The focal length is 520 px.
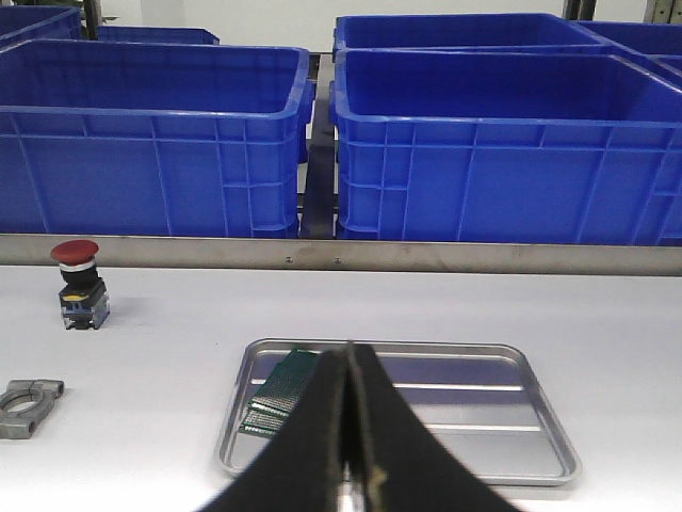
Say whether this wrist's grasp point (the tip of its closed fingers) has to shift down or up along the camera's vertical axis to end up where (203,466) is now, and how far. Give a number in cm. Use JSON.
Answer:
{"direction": "down", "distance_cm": 11.3}

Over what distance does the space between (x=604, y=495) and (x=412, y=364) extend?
16.3 centimetres

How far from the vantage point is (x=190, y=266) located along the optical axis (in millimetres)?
616

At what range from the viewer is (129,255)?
60.9cm

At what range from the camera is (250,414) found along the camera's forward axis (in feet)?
1.258

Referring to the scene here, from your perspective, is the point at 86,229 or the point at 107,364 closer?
the point at 107,364

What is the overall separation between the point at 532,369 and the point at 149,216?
42.8 cm

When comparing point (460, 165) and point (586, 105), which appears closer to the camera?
point (460, 165)

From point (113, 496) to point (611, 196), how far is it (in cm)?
54.4

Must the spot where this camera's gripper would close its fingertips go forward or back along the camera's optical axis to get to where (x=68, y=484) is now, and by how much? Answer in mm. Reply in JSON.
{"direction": "forward", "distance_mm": 212}

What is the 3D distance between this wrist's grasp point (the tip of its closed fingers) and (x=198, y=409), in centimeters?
31.1

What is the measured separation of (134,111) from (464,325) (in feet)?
1.272

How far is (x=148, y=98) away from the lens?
82.5cm

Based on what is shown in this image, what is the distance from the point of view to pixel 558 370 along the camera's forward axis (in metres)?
0.444

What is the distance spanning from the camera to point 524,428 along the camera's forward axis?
14.90 inches

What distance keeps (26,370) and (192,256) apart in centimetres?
21.7

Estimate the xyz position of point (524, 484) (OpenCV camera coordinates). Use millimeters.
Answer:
(118, 151, 333)

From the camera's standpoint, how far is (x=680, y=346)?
18.88 inches

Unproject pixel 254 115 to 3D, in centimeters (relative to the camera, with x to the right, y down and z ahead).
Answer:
(-8.4, -12.9, 53.1)

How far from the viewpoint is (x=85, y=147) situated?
0.551 meters

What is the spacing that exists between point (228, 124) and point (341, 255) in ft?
0.631

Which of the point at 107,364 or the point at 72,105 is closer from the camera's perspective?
the point at 107,364

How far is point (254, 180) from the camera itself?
573mm

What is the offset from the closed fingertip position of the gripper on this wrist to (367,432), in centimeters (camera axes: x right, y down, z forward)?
(0.1, -0.3, -3.6)

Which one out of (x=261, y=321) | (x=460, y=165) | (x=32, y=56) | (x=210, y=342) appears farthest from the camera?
(x=32, y=56)

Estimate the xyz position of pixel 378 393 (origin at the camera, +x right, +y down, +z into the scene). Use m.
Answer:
(0.007, 0.026, 0.091)

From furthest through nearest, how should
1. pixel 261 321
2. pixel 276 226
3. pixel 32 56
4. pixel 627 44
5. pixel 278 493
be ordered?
pixel 627 44
pixel 32 56
pixel 276 226
pixel 261 321
pixel 278 493
